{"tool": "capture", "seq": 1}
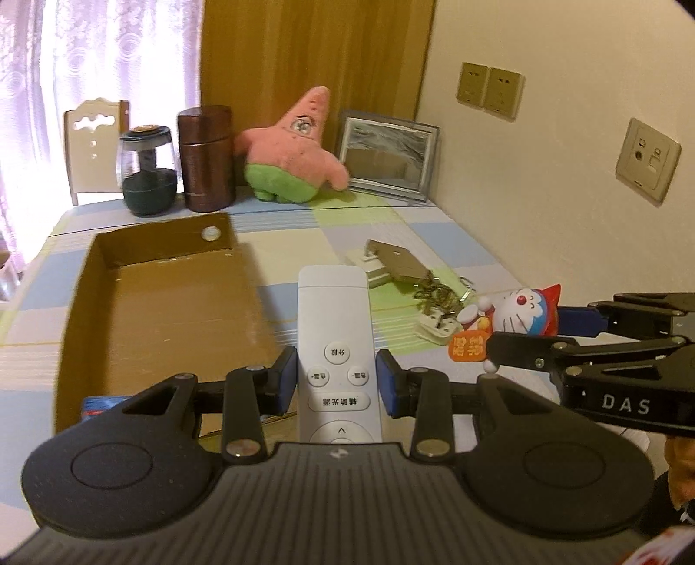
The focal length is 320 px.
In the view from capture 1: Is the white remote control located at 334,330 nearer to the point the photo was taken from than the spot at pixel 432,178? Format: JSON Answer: {"value": true}
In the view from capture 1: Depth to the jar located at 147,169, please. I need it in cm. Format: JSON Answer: {"value_cm": 51.7}
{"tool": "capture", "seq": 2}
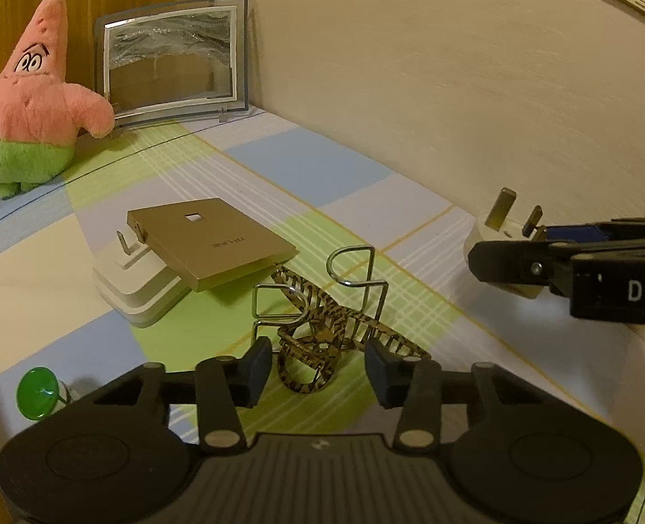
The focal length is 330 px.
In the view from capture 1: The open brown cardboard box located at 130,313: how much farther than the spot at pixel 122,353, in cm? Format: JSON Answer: {"value_cm": 5.1}
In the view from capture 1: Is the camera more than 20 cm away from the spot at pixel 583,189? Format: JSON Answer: {"value": true}
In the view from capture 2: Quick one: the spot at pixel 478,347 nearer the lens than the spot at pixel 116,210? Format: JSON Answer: {"value": true}
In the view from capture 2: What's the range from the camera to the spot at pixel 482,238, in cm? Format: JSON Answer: {"value_cm": 14.4}
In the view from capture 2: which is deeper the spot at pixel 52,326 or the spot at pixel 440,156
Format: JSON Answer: {"value": "spot at pixel 440,156"}
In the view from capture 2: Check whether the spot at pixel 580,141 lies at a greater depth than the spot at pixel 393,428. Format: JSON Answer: {"value": true}
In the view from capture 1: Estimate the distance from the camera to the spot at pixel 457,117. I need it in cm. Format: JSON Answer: {"value_cm": 59.4}
